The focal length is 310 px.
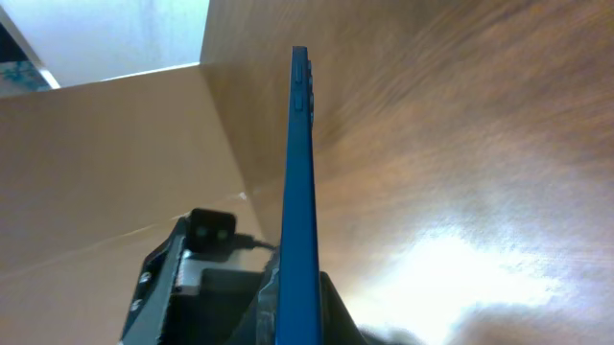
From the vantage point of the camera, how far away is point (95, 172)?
781 mm

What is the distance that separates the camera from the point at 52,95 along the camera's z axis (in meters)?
0.774

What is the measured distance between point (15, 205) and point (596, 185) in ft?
3.276

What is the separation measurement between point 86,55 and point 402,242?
0.791 meters

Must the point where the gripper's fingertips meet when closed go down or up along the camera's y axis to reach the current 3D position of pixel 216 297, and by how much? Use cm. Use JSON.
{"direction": "down", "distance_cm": 5.9}

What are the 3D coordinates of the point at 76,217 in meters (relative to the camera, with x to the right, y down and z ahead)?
(-0.556, 0.110, 0.752)

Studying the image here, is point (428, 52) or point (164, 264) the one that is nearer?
point (164, 264)

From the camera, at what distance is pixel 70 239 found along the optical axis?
2.427 feet

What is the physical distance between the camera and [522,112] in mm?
216

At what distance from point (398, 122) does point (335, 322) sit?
284 millimetres

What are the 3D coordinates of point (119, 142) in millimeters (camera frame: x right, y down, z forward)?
(-485, -77, 812)

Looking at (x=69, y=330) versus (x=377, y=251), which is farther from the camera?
(x=69, y=330)

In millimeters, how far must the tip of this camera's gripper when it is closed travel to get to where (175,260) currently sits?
112

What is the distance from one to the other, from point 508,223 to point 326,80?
0.853ft

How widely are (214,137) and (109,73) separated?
0.309m

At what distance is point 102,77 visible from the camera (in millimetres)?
813

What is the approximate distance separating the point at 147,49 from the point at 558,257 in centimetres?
87.5

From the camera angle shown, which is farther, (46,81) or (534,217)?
(46,81)

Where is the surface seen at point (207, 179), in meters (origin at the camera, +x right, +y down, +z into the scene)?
(-0.271, 0.022, 0.873)

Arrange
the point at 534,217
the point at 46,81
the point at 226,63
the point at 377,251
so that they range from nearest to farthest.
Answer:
the point at 534,217
the point at 377,251
the point at 226,63
the point at 46,81

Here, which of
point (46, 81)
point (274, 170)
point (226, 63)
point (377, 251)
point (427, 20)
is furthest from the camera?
point (46, 81)

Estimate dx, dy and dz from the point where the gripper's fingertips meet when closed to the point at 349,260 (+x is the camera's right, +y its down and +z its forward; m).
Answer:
(0.073, 0.106, 0.402)

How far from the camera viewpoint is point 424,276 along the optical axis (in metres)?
0.356

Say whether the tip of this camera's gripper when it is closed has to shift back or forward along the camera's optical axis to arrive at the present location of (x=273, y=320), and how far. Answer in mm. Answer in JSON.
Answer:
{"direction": "back", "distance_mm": 32}

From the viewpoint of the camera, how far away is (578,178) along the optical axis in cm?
19.9

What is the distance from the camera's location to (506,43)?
0.694 feet

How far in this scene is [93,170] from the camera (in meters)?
0.781
